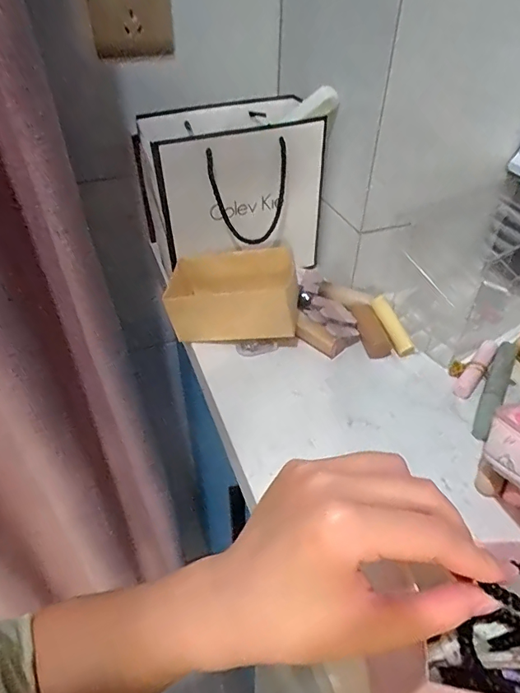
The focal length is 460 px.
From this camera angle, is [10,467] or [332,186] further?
[10,467]

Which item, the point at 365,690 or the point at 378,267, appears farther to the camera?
the point at 378,267

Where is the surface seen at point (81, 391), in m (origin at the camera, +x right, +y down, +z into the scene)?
(-0.286, 0.072, 0.738)

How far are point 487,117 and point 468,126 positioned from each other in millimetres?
22

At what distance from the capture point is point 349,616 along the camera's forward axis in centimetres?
17.8

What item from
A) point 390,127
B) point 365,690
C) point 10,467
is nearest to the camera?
point 365,690

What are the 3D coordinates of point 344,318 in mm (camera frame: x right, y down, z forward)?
(93, -31, 507)

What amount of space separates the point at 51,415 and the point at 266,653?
26.08 inches

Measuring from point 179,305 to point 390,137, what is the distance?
10.46 inches

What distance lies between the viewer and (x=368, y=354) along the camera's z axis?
496mm

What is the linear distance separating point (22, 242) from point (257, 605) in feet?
1.504

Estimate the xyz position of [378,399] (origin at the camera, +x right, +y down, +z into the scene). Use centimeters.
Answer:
(11.8, 5.3, 46.1)

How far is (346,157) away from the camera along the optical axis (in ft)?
1.630

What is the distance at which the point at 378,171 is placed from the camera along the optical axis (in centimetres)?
47.0

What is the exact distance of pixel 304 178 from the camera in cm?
52.0

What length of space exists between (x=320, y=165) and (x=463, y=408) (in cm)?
30.3

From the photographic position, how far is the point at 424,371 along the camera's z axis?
18.92 inches

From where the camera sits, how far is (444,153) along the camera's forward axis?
0.490 meters

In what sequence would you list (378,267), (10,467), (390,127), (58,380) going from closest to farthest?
(390,127) → (378,267) → (58,380) → (10,467)

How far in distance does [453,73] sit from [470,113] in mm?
50

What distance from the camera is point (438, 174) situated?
504 millimetres

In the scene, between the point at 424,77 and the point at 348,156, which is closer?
the point at 424,77

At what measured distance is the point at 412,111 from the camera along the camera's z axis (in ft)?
1.446
